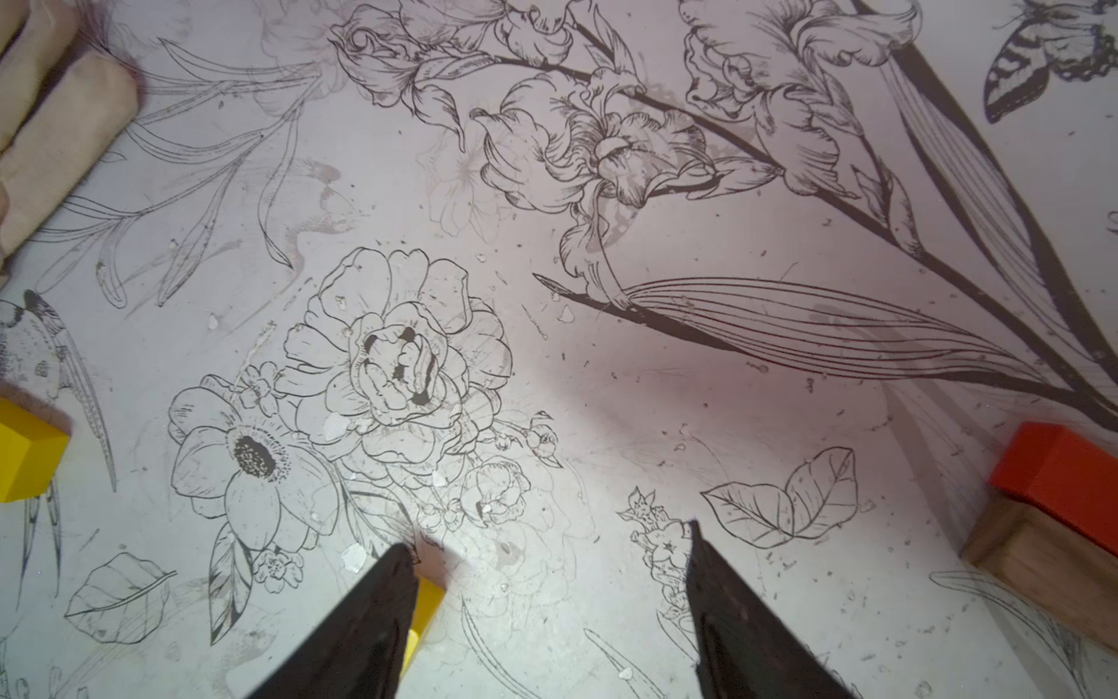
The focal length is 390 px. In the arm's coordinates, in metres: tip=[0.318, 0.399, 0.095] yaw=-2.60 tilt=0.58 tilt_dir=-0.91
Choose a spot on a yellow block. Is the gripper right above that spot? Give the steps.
Yellow block: at (432, 593)
Spot straight below the gripper: (566, 486)
Error right in the picture ≈ -0.059 m
Error up in the picture ≈ -0.043 m
Picture right, in the arm's axes = (cos(yaw), sin(yaw)) = (cos(-2.60), sin(-2.60)) = (-0.857, -0.516)
Picture up, in the arm's axes = (-sin(yaw), cos(yaw)) = (0.516, -0.857)
Move = error right × picture right + error up × picture up = -0.059 × (-0.857, -0.516) + (-0.043) × (0.516, -0.857) = (0.028, 0.067) m
Goal = tip + move = (0.318, 0.399) + (0.028, 0.067) = (0.346, 0.466) m
Length of the move = √(0.028² + 0.067²) = 0.073 m
Lined up (within 0.02 m)? 0.073 ≥ 0.02, so no
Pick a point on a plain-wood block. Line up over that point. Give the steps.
Plain-wood block: at (1003, 549)
Spot straight below the gripper: (566, 486)
Error right in the picture ≈ 0.168 m
Error up in the picture ≈ -0.015 m
Picture right, in the arm's axes = (cos(yaw), sin(yaw)) = (cos(-2.60), sin(-2.60)) = (-0.857, -0.516)
Picture up, in the arm's axes = (-sin(yaw), cos(yaw)) = (0.516, -0.857)
Move = error right × picture right + error up × picture up = 0.168 × (-0.857, -0.516) + (-0.015) × (0.516, -0.857) = (-0.152, -0.074) m
Goal = tip + move = (0.318, 0.399) + (-0.152, -0.074) = (0.166, 0.325) m
Length of the move = √((-0.152)² + (-0.074)²) = 0.169 m
Already lined up (within 0.02 m)? 0.169 ≥ 0.02, so no
